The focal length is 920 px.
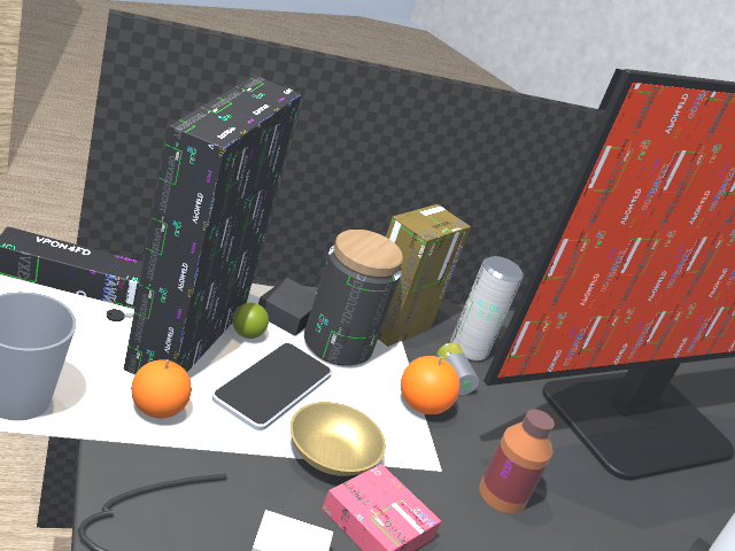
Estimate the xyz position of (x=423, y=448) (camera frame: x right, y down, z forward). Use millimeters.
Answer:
(62, 192, 1023)

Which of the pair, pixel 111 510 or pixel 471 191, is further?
pixel 471 191

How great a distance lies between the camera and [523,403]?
45.25 inches

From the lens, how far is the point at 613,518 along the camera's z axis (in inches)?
40.05

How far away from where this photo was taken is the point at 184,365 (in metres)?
0.995

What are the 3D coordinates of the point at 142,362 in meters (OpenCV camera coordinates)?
(-0.238, 0.092, 0.977)

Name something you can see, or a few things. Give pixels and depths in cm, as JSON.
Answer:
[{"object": "battery", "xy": [461, 366], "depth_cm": 112.1}, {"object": "box", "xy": [209, 220], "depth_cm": 87.8}, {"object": "bowl", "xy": [337, 439], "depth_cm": 99.0}]

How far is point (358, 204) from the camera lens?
1592mm

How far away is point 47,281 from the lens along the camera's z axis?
42.09 inches

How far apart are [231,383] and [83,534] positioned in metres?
0.257

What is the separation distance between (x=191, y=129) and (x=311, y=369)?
344mm

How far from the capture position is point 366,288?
104.2cm

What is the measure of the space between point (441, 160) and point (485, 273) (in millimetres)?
479

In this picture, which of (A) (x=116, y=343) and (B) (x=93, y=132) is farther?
(B) (x=93, y=132)

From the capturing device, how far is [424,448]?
1.024 m

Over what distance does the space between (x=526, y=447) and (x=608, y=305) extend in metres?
0.180

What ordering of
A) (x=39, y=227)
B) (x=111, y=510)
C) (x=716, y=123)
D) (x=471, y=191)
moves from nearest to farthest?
(x=111, y=510) < (x=716, y=123) < (x=471, y=191) < (x=39, y=227)

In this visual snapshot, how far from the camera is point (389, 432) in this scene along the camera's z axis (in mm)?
1030
